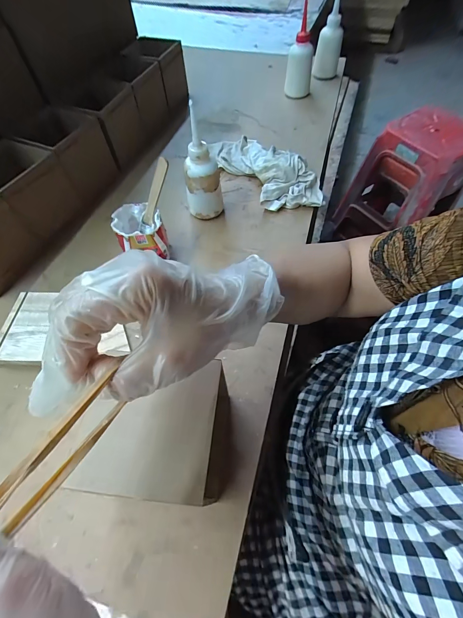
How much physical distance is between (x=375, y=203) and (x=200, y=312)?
5.254 feet

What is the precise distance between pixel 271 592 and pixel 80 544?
0.223 metres

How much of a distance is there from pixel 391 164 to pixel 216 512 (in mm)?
1200

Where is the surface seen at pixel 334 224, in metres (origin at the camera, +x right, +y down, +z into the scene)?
(0.465, -0.382, 1.314)

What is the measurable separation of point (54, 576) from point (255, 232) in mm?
460

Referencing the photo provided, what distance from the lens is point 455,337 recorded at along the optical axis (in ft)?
0.612

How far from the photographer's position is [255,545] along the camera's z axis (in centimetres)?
34.7

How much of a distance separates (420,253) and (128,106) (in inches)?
23.12

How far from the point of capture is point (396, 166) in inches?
41.19

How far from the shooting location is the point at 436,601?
0.155m

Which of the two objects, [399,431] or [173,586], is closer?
[399,431]

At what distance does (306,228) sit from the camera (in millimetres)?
503

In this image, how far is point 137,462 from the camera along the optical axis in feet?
0.727

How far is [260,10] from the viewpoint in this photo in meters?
1.353

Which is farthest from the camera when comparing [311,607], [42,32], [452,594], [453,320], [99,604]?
[42,32]

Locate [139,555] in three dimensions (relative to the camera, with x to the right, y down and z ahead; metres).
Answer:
(-0.088, 0.235, 0.277)

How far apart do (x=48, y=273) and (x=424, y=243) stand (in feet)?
1.668

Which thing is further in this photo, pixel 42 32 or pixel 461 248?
pixel 42 32

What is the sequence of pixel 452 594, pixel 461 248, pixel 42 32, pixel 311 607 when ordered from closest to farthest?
pixel 452 594
pixel 461 248
pixel 311 607
pixel 42 32

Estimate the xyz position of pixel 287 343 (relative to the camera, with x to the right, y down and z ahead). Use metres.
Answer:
(0.078, 0.047, 0.403)

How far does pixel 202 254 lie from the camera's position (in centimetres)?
47.4

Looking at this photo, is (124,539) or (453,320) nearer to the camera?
(453,320)

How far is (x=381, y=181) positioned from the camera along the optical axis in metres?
1.356
